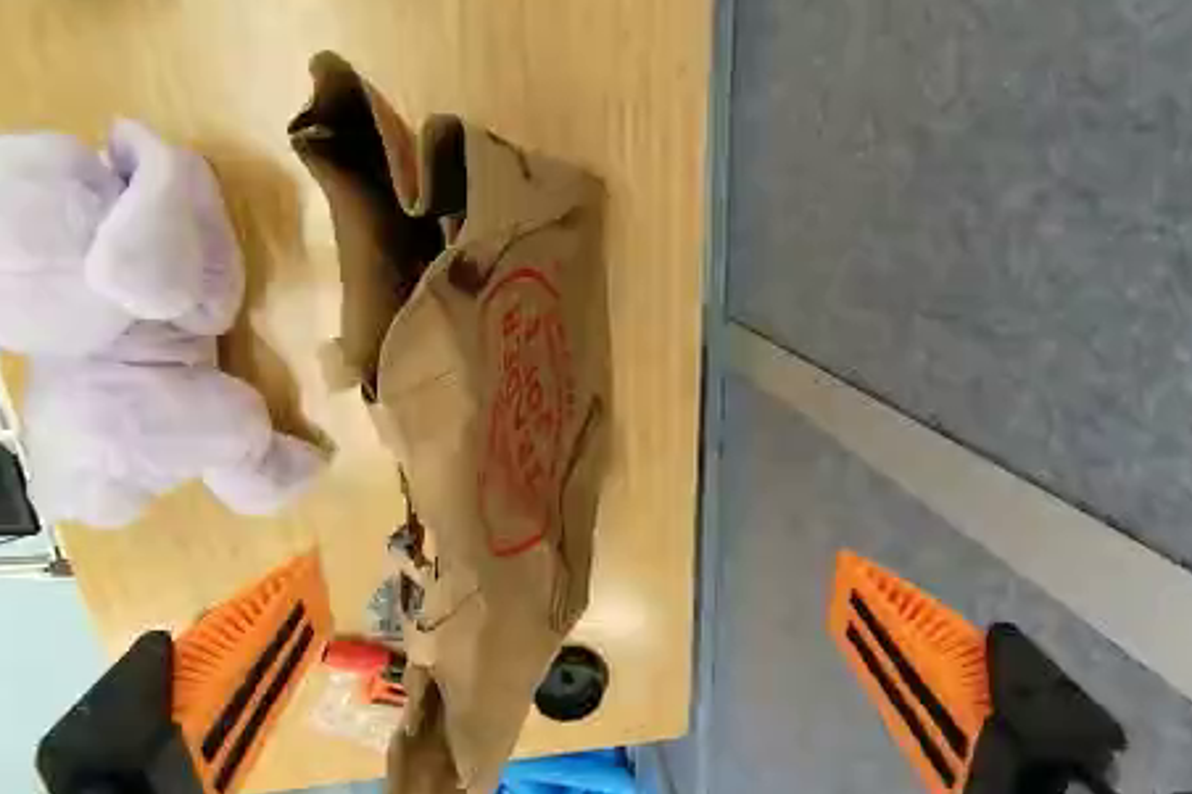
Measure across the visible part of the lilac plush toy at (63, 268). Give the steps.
True span ≈ 22.8 cm
Endpoints: (12, 135), (150, 497)
Span in pixels = √((150 - 12)² + (497 - 135)²) = 387 px
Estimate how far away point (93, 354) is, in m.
0.40
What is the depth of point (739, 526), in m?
0.61
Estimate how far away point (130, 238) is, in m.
0.34
